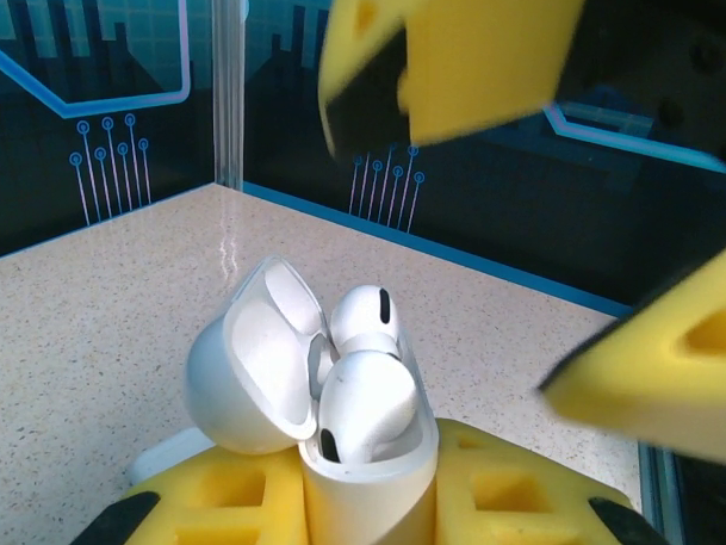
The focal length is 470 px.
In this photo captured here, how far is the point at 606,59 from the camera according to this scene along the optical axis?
0.106 metres

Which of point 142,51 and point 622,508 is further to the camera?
point 142,51

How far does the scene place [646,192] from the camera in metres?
0.599

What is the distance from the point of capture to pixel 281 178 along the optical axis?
84.9 cm

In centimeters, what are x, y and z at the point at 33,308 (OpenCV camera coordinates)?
(-33.9, 3.7, 47.5)

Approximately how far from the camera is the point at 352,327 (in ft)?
0.286

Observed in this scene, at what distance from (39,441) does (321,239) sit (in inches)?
17.03

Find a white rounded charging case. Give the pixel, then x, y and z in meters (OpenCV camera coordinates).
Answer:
[378,496], at (0.002, 0.030, 0.062)

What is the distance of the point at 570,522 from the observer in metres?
0.061

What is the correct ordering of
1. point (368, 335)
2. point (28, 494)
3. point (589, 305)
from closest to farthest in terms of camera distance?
point (368, 335)
point (28, 494)
point (589, 305)

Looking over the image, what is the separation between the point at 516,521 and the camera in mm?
61

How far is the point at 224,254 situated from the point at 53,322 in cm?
21.6

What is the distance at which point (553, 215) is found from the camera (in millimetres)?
662

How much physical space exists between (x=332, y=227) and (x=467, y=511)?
68.7 cm

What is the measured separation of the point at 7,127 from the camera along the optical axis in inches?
20.97

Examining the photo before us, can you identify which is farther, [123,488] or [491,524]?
[123,488]

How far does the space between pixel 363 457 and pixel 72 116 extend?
0.687m

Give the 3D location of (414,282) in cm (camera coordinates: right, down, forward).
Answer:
(6.9, 1.3, 62.3)
